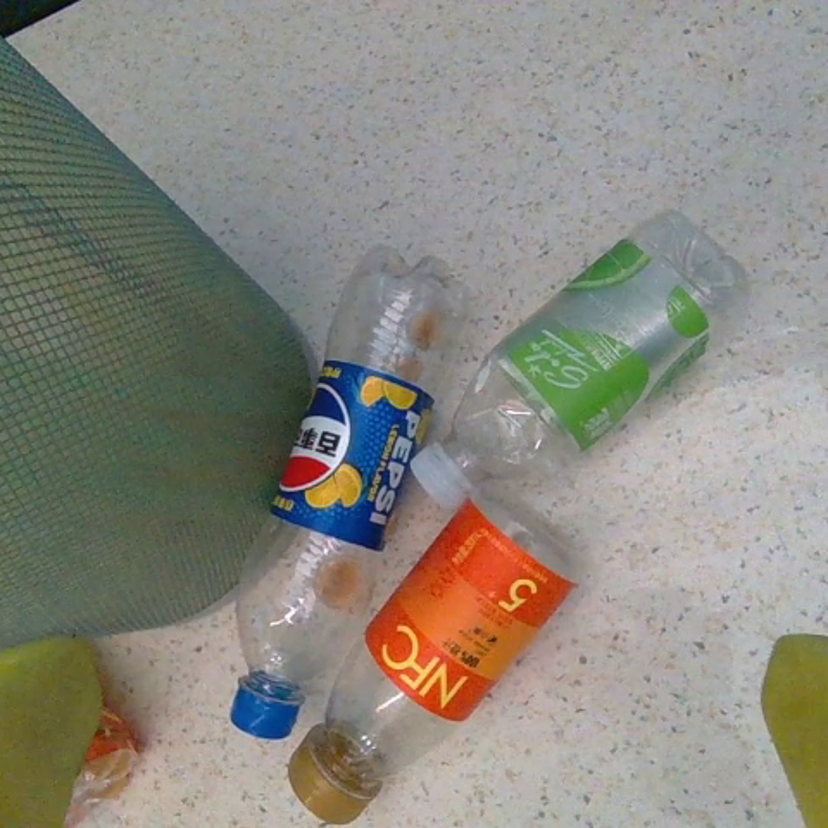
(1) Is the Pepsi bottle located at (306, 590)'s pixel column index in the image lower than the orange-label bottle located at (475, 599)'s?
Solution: yes
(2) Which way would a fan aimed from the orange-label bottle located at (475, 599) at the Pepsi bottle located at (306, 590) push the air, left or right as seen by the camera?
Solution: left
